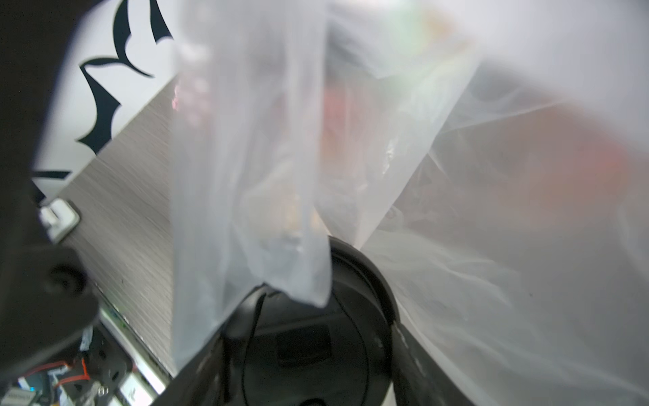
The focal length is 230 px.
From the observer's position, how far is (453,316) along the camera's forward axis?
0.279 m

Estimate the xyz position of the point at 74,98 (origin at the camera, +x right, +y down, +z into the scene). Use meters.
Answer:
(-0.466, -0.195, 0.445)

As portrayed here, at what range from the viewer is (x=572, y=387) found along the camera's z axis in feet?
0.798

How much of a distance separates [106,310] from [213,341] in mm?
389

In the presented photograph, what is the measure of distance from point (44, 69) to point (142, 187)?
25.2 centimetres

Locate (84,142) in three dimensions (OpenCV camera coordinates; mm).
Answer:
(-490, -124, 488)

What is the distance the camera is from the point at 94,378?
12.04 inches

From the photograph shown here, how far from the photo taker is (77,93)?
44.4 cm

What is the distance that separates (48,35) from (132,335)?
48.5 centimetres

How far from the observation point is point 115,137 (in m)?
0.462

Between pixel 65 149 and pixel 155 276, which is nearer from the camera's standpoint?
pixel 155 276

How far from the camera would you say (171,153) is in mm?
428

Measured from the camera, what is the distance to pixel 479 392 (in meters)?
0.251

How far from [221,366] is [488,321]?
32.0 cm

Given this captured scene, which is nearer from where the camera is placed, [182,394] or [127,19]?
[182,394]

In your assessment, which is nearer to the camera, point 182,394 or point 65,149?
point 182,394

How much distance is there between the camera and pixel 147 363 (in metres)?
0.308

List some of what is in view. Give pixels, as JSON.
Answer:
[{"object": "milk tea", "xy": [305, 344]}]
